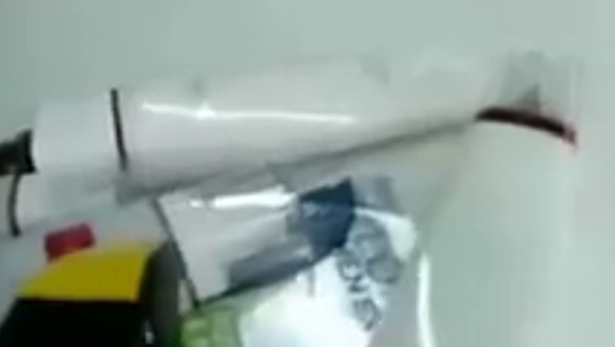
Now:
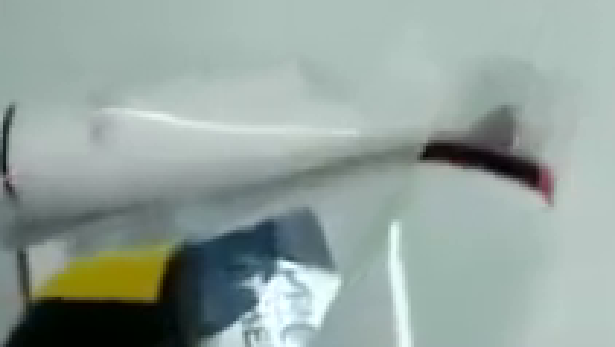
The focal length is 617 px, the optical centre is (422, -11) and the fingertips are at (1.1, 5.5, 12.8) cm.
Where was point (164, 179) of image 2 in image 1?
[260, 146]
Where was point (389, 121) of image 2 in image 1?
[440, 104]
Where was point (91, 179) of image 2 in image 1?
[199, 145]
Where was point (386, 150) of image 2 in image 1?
[442, 124]
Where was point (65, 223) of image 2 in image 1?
[172, 185]
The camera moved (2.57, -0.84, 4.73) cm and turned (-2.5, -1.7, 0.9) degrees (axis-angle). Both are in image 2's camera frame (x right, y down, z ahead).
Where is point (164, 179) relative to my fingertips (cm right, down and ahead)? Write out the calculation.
In image 1: (260, 146)
Lens distortion: too large to triangulate
Depth ≈ 16.5 cm
Right of the camera ≈ -7.6 cm
Down from the camera ≈ 5.6 cm
Offset = (right, down, depth) - fingertips = (-7.6, 5.6, 16.5) - (1.1, 5.5, 12.8) = (-8.7, 0.1, 3.7) cm
Would the fingertips close on that exact spot? no
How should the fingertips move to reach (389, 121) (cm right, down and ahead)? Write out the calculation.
In image 1: (440, 104)
Lens distortion: small
With the camera's turn undone = (440, 104) rotated by (2.5, 1.7, -0.9) degrees = (460, 76)
Parallax in x = 460 - 389 = 71 px
Pixels from centre = 460 - 422 = 38 px
Depth = (focal length * move right - pixels from centre * move ahead) / parallax = (617 * 2.57 - 38 * 4.73) / 71 = (1585.69 - 179.74) / 71 = 1405.95 / 71 = 19.8 cm
Right of the camera = (x - centre x) * depth / focal length = (389 - 422) * 19.8 / 617 = -1.1 cm
Down from the camera = (y - centre y) * depth / focal length = (121 - (-11)) * 19.8 / 617 = 4.2 cm
Offset = (right, down, depth) - fingertips = (-1.1, 4.2, 19.8) - (1.1, 5.5, 12.8) = (-2.2, -1.3, 7.0) cm
Would the fingertips close on that exact spot? no
